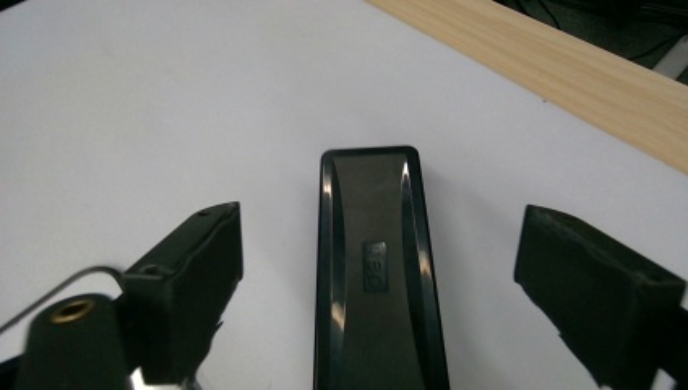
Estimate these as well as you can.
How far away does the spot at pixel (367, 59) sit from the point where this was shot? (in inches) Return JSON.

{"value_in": 9.7}

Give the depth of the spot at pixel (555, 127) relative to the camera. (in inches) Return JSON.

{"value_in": 8.0}

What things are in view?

A long black object, two black gripper fingers, a white surface, a light wood-coloured strip, some cables

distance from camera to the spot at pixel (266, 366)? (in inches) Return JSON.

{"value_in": 6.1}

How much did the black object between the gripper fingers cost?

The photo doesn't show its price, so I can't tell.

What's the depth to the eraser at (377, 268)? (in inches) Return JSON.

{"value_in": 5.6}

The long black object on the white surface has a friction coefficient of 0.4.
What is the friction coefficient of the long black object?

0.4

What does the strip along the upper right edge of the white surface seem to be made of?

Wood, or something wood-like

